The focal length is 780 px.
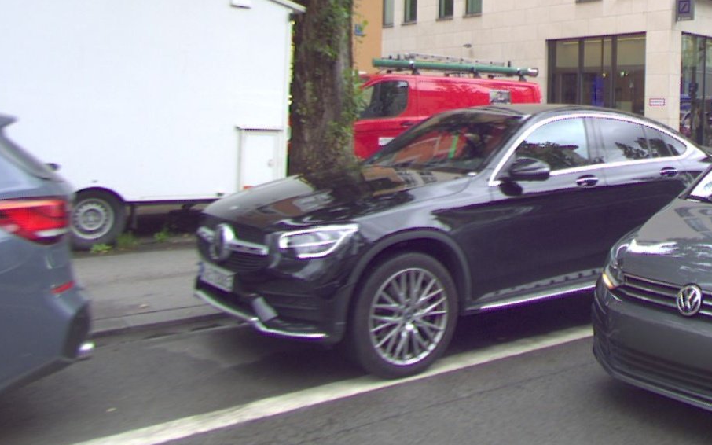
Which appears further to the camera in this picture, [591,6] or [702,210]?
[591,6]

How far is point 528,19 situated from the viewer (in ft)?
89.6

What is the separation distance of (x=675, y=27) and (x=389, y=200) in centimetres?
2029

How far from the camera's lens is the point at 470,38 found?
30.4 m

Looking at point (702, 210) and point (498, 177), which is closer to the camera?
point (702, 210)

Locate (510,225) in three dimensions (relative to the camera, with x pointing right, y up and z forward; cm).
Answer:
(101, -3, 504)

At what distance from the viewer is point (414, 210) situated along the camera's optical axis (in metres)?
4.77

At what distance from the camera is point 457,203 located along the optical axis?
4790mm

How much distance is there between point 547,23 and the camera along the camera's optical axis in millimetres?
26463

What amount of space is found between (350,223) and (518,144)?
4.60ft

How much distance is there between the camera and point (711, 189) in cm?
448

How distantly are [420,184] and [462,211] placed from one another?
313 mm

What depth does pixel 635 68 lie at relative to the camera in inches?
1526

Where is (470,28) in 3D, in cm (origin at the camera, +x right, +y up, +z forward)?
(452, 739, 3033)

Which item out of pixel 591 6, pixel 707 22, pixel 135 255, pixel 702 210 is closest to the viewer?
pixel 702 210

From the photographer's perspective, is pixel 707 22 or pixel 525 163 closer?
pixel 525 163

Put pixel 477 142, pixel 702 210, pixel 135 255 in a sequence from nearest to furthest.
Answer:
pixel 702 210 → pixel 477 142 → pixel 135 255

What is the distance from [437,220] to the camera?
475 centimetres

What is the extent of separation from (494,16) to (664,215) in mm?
26030

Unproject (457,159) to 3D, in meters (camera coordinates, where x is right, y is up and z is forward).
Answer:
(0.73, 0.42, 5.54)

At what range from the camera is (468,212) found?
4839 millimetres

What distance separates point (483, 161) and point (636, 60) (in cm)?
3300

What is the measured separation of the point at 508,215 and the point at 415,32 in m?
29.8
